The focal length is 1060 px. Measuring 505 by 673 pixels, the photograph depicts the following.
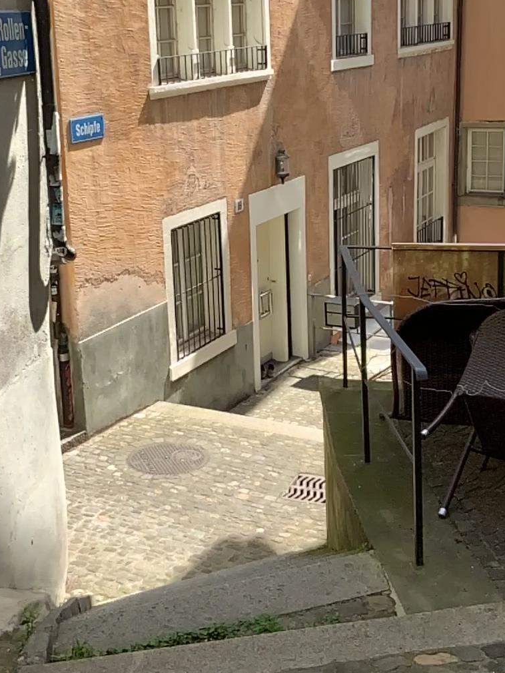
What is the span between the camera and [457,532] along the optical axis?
4965 millimetres

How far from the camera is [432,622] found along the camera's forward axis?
4010 millimetres

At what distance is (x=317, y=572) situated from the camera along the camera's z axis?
449 cm

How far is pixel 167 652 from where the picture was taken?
390 centimetres
